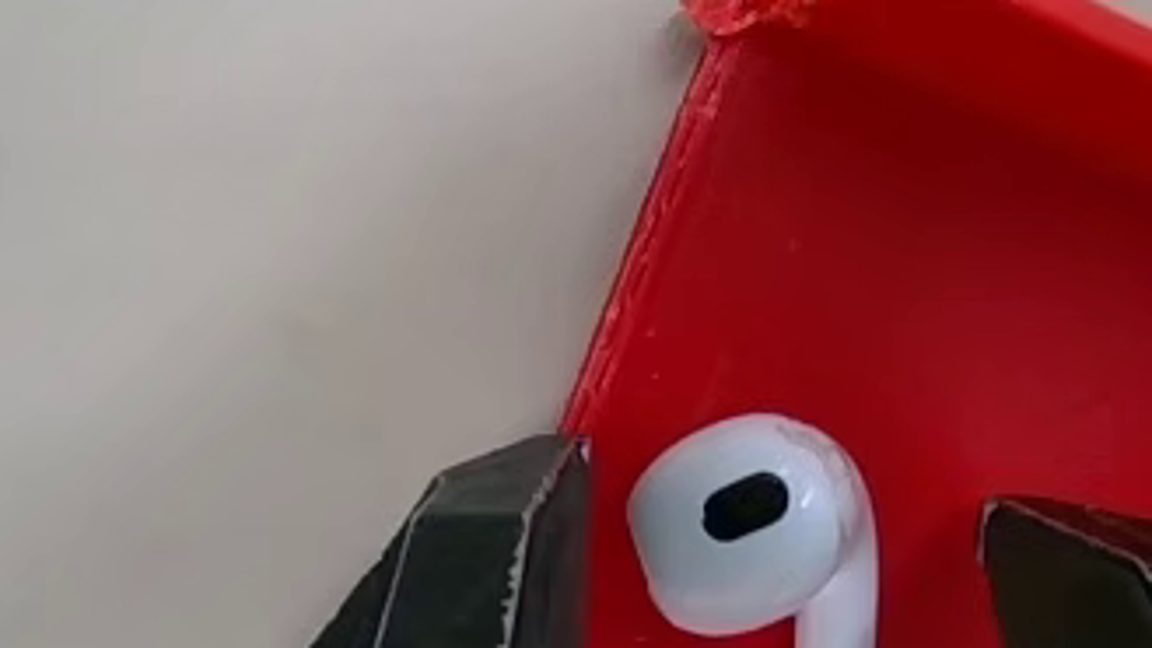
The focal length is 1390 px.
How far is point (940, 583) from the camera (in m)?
0.109
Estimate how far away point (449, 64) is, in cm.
10.0
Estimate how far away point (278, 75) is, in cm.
9.9
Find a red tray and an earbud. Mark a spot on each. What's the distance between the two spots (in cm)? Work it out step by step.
Red tray: at (992, 236), depth ~ 10.3 cm
Earbud: at (754, 516), depth ~ 9.8 cm
Difference across the image ~ 2.7 cm
Depth difference = 10.3 - 9.8 = 0.5 cm
Distance = sqrt(difference across the image**2 + depth difference**2) = sqrt(2.7**2 + 0.5**2) = 2.7 cm
